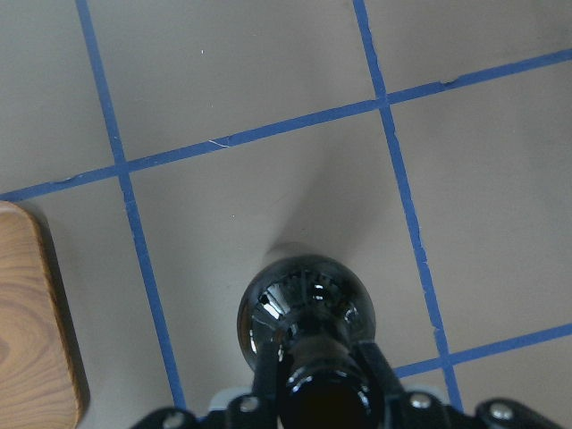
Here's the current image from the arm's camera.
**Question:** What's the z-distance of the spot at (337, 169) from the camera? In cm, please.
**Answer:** ~37.6 cm

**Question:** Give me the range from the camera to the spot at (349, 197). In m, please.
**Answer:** ~0.376 m

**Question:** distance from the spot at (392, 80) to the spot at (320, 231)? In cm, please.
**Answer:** ~15.0 cm

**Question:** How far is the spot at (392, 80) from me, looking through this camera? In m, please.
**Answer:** ~0.375 m

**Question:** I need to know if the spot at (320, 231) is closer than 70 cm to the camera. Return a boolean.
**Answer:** True

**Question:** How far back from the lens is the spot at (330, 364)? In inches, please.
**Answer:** ~5.1 in

